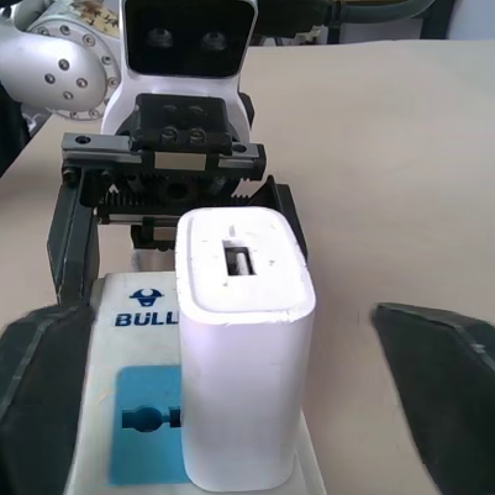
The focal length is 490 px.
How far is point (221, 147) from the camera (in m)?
0.17
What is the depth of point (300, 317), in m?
0.09
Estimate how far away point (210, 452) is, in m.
0.10
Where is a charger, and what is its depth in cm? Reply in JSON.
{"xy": [243, 341], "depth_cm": 9.0}
